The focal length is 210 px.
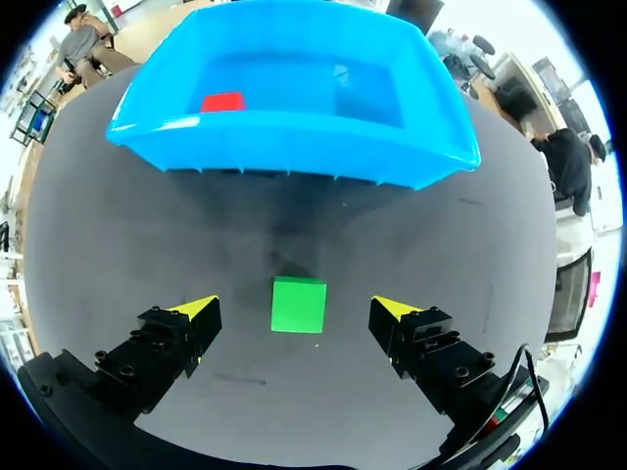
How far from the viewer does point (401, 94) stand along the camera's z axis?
0.521 feet

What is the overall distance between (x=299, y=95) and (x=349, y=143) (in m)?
0.100

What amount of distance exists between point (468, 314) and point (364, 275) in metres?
0.133

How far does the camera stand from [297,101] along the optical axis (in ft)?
0.511

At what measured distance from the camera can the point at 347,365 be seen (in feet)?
0.435

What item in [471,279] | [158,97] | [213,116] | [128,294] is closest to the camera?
[213,116]

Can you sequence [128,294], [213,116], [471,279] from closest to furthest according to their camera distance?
[213,116] < [128,294] < [471,279]

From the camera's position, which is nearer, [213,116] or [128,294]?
[213,116]

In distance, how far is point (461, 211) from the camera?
15.7cm

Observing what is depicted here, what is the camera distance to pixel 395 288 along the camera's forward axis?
14.3cm

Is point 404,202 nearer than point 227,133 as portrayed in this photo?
No

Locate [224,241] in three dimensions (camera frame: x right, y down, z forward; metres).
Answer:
(-0.054, 0.009, 0.140)

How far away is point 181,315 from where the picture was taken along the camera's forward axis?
0.068 m

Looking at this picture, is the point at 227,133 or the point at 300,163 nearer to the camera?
the point at 227,133

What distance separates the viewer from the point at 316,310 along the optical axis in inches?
4.38

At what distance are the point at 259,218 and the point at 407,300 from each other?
0.130m

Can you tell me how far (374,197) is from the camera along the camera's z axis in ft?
0.496

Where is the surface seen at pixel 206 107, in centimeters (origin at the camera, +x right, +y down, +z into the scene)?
(-6.9, -8.7, 11.9)

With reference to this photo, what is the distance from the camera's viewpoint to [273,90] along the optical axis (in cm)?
15.6

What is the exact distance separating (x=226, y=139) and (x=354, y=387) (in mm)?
198

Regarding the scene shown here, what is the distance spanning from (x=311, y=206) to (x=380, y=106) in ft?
0.396

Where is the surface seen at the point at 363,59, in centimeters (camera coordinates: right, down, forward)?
(6.8, -18.5, 16.3)

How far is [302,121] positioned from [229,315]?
5.14 inches
